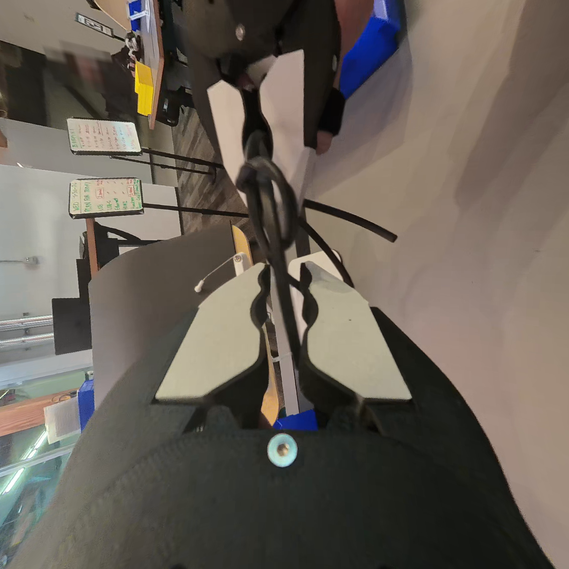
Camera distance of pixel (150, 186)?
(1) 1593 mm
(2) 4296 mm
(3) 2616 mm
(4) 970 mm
2

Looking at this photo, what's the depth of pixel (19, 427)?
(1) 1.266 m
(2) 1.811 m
2

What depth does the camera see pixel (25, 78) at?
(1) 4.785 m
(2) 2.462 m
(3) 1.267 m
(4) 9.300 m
1

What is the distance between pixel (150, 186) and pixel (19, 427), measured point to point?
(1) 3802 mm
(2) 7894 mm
1

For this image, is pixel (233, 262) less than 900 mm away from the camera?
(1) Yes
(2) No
1

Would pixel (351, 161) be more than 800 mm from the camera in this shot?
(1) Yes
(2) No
2

